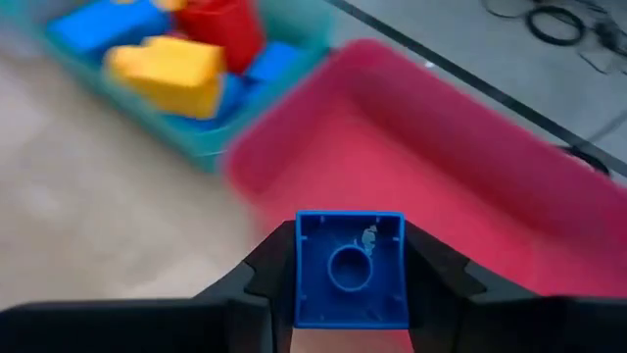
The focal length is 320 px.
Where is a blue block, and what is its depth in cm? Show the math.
Pixel: (351, 297)
Edge pixels: (351, 327), (352, 212)
Apparent size = √((352 − 351)² + (327 − 212)²) = 115 px
Actual size ≈ 3.2 cm
Distance = focal length × actual size ÷ apparent size = 320 × 3.2 ÷ 115 = 8.9 cm
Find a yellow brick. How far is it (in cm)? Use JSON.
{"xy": [170, 69], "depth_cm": 16.8}
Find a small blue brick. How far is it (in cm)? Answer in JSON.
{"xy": [277, 57], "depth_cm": 22.0}
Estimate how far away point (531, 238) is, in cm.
20.7
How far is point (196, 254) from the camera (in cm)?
19.0
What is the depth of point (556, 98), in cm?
140.4
